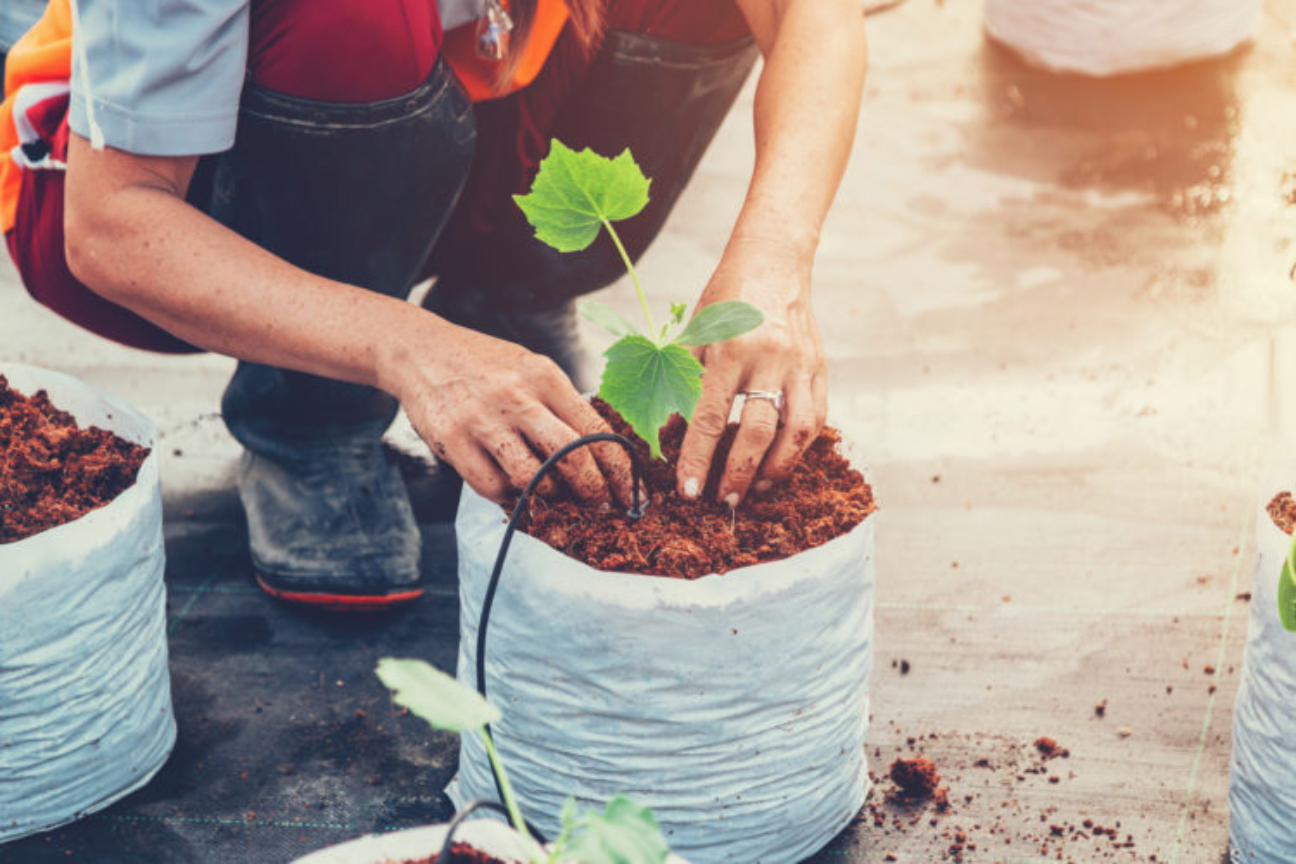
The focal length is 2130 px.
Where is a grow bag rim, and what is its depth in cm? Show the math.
Pixel: (676, 584)
Edge pixels: (455, 533), (866, 553)
Size in pixels = √((866 - 455)² + (553 - 533)²) = 411 px
Real size ≈ 25.7 cm
Distance = focal length · real size / size in pixels = 2130 · 25.7 / 411 = 133.2 cm
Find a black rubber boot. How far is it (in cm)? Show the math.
Pixel: (362, 241)
Edge pixels: (320, 603), (346, 106)
Size in pixels = √((346 - 320)² + (603 - 106)²) = 498 px
Real size ≈ 38.9 cm
Distance = focal length · real size / size in pixels = 2130 · 38.9 / 498 = 166.4 cm
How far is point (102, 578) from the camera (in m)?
1.439
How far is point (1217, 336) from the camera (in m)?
2.108
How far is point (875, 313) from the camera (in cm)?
220.1
